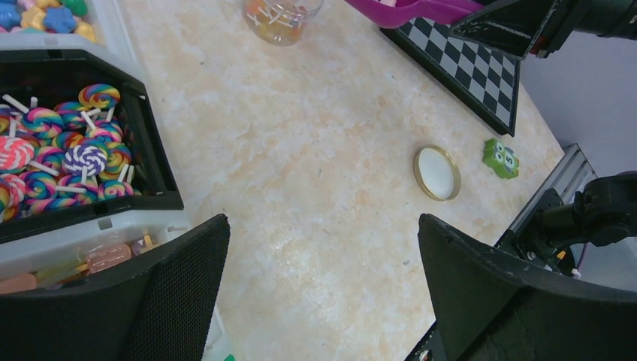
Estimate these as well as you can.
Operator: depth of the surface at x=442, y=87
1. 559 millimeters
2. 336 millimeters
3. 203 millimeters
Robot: 1.
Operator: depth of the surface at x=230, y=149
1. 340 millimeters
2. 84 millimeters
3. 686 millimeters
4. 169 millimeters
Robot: 1.
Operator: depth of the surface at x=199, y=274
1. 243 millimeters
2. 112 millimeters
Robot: 2.
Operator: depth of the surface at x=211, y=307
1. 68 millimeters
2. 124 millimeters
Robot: 2.
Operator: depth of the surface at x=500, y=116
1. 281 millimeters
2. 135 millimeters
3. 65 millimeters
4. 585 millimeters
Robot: 4.
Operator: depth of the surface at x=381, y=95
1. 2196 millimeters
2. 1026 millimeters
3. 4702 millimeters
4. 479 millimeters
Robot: 4.
